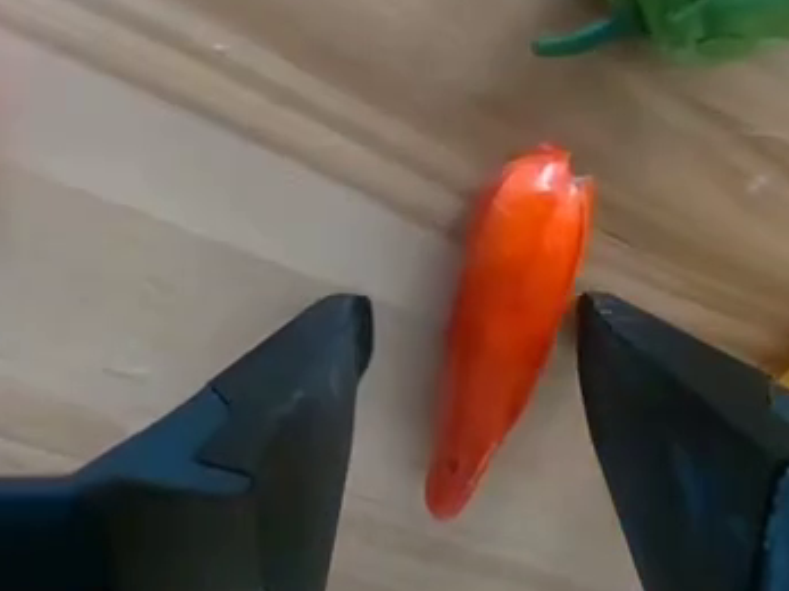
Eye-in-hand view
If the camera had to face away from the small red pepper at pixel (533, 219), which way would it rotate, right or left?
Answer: left
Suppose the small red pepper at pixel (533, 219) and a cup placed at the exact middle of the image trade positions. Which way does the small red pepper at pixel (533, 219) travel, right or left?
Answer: left
